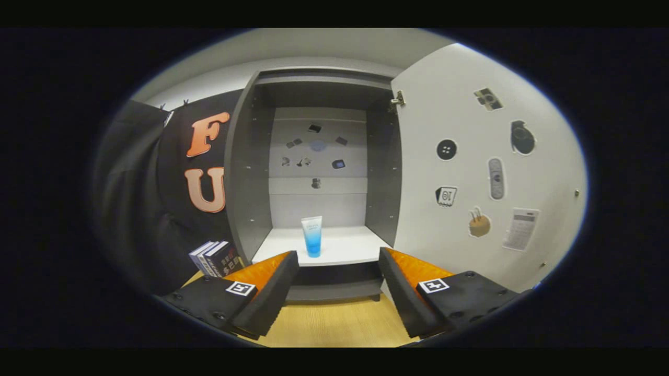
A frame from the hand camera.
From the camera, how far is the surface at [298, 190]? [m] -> 0.626 meters.
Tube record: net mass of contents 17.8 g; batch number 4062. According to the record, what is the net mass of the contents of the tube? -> The net mass of the tube's contents is 17.8 g.
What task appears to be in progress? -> Picking up or placing a tube in a cabinet
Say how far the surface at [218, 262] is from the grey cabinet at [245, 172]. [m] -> 0.370 meters.
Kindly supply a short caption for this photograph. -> Gripper facing a tube in an open cabinet
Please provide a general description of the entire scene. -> A wide-angle view shows an open grey cabinet with a white interior surface on which a blue and white tube stands upright. The open white door on the right and the back of the cabinet bear pictures of various objects, while large orange letters hang on dark fabric to the left beside some books. Two black and orange gripper fingers with square markers extend into view from below.
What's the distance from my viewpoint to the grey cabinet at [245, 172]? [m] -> 0.348 meters.
